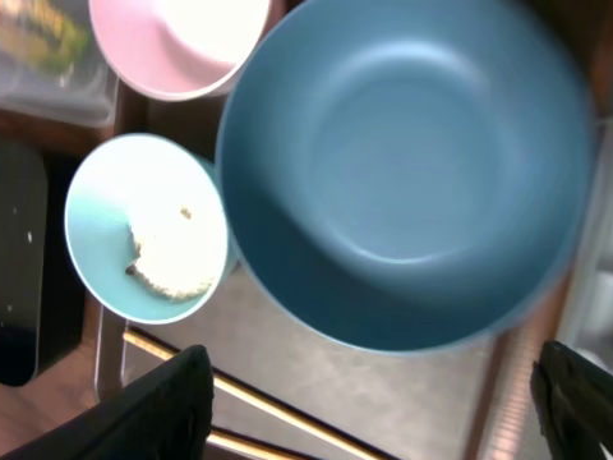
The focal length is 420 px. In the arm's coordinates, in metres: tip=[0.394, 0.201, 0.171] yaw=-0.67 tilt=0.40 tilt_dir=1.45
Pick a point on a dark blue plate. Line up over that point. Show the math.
Dark blue plate: pixel (405, 145)
Going straight down, the gripper lands at: (427, 258)
Offset right in the picture ≈ -0.015 m
Offset up in the picture ≈ 0.074 m
Picture right, in the arm's axes = (cos(yaw), sin(yaw)) = (cos(-0.67), sin(-0.67)) = (0.784, -0.621)
Picture up, in the arm's axes = (-sin(yaw), cos(yaw)) = (0.621, 0.784)
Move = offset right × picture right + offset up × picture up = -0.015 × (0.784, -0.621) + 0.074 × (0.621, 0.784) = (0.034, 0.067) m
Goal = tip + move = (0.394, 0.201) + (0.034, 0.067) = (0.428, 0.268) m
Length of the move = √(0.034² + 0.067²) = 0.075 m
Lined up already (within 0.02 m)? 0.075 ≥ 0.02, so no
